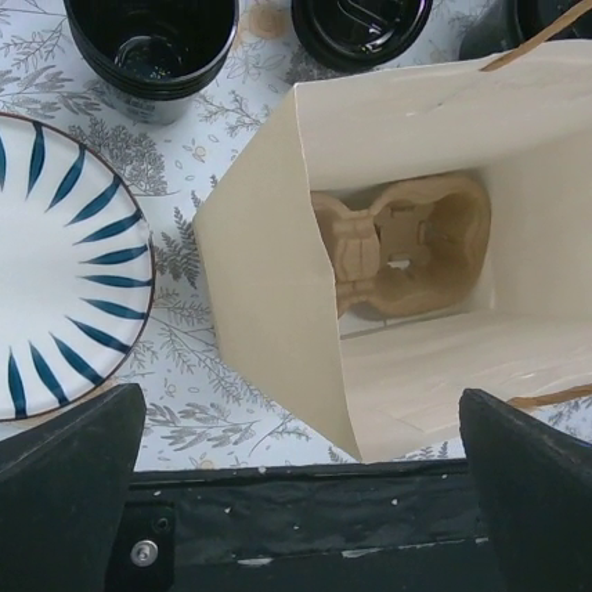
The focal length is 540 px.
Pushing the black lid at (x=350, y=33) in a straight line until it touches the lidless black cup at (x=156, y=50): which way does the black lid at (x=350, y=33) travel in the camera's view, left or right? left
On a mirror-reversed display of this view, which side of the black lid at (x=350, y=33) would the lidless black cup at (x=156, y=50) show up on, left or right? right
